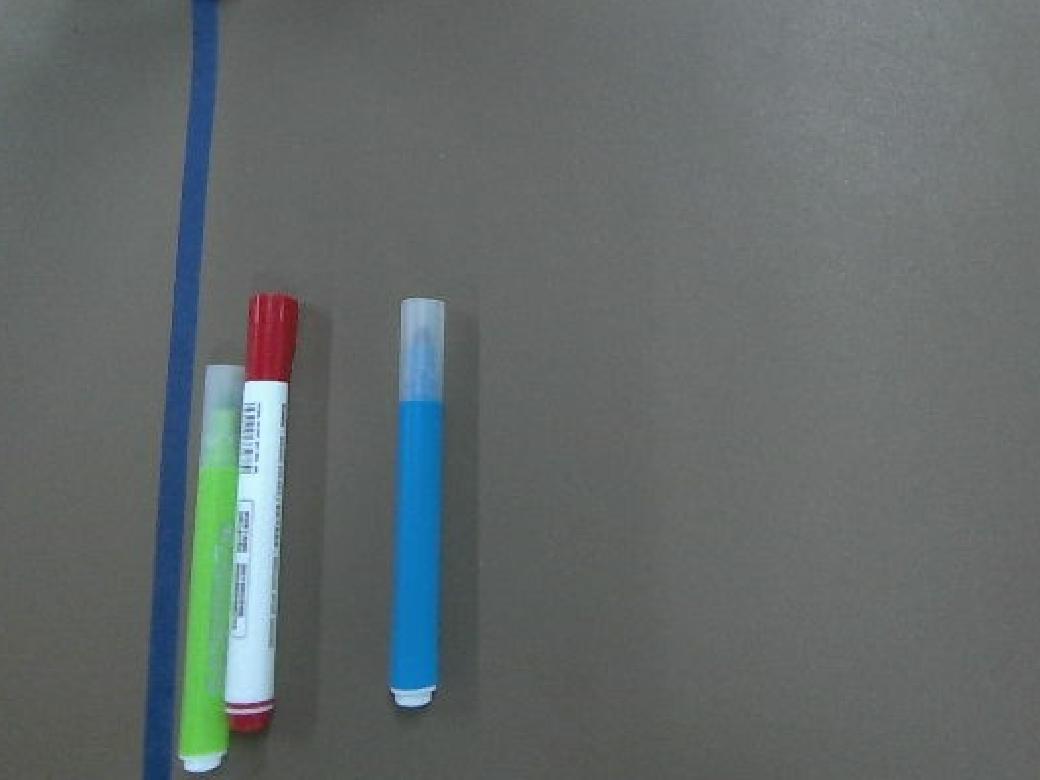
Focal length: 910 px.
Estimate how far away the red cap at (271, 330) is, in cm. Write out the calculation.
True size ~ 3.0 cm
Opposite edges: (269, 379), (274, 294)
Size in the image = sqrt((274 - 269)**2 + (379 - 294)**2) = 85 px
Depth = focal length * true size / size in the image = 910 * 3.0 / 85 = 32.1 cm
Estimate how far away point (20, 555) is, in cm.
32.8
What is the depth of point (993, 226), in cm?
31.2
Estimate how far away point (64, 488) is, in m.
0.33
